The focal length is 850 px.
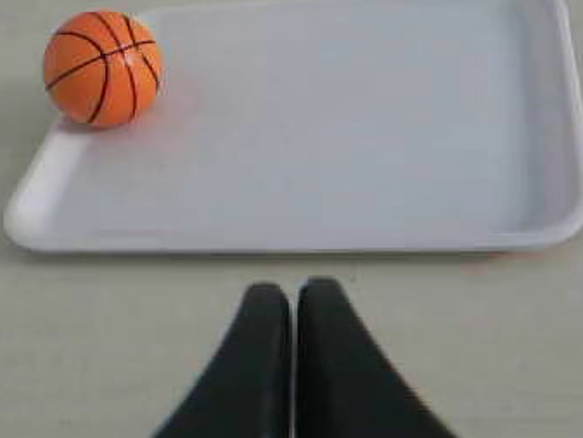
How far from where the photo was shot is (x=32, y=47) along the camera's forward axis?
52.3 centimetres

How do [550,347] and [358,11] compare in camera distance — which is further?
[358,11]

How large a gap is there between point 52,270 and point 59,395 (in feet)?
0.219

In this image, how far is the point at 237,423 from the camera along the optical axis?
0.082 m

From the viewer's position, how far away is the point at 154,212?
0.394m

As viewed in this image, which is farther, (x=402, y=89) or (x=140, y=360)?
(x=402, y=89)

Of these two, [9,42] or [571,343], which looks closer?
[571,343]

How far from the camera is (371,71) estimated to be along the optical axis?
44.0 cm

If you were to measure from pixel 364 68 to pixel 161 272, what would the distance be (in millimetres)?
157

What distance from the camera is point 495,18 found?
0.454 m

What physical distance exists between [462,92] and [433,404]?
171 mm

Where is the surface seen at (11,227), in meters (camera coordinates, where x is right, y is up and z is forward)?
(-0.128, -0.004, 0.395)

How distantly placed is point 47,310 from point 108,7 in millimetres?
249

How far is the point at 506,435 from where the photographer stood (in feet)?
0.951

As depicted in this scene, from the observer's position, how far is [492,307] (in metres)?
0.325

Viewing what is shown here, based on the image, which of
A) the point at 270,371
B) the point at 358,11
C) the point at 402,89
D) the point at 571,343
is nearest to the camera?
the point at 270,371

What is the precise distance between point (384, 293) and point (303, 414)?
243 mm

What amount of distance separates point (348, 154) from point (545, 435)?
6.19 inches

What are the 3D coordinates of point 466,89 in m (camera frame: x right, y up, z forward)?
(0.086, 0.064, 0.415)

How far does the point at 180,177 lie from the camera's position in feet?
1.339

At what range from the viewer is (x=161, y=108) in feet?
1.477

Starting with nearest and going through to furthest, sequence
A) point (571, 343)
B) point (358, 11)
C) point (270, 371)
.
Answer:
1. point (270, 371)
2. point (571, 343)
3. point (358, 11)

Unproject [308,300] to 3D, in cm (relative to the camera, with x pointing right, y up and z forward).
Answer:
(0.2, -1.0, 11.1)
